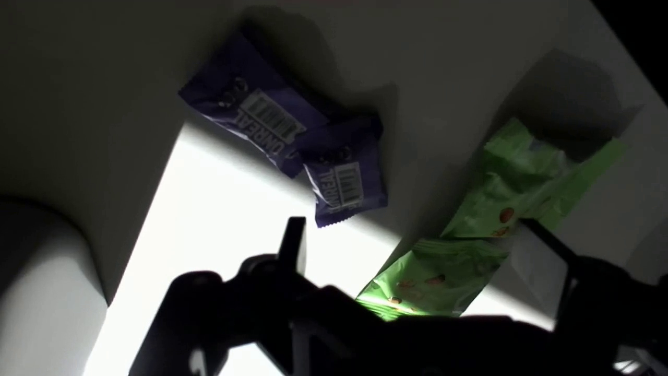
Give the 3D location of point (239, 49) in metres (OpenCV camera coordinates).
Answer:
(-0.043, -0.062, 0.169)

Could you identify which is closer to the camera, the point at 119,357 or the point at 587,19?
the point at 587,19

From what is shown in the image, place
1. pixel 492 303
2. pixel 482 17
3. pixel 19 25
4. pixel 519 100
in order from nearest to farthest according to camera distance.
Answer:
pixel 19 25
pixel 482 17
pixel 519 100
pixel 492 303

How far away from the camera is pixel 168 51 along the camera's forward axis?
0.175 meters

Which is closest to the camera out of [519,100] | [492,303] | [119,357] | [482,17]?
[482,17]

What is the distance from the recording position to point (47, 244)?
7.82 inches

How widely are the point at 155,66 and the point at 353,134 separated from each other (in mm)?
100

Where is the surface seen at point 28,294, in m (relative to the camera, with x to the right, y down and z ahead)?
(-0.146, 0.050, 0.182)

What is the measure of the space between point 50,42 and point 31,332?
0.442ft

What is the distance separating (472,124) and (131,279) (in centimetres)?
23.8

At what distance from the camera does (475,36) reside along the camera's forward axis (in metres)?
0.193

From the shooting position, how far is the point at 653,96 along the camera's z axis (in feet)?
0.768

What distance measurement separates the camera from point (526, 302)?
1.139 ft

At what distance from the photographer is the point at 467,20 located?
18.8 centimetres

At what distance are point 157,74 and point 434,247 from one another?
0.617 feet

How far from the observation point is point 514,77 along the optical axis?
21.1cm

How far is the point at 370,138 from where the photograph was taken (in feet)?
0.669

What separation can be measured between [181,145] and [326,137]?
0.077 m

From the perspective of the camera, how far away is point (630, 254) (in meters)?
0.331

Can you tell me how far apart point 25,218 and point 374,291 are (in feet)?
0.717

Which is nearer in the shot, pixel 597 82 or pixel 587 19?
pixel 587 19

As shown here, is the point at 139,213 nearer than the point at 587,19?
No

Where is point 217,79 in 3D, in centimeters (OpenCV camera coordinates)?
(-5.4, -5.0, 17.4)
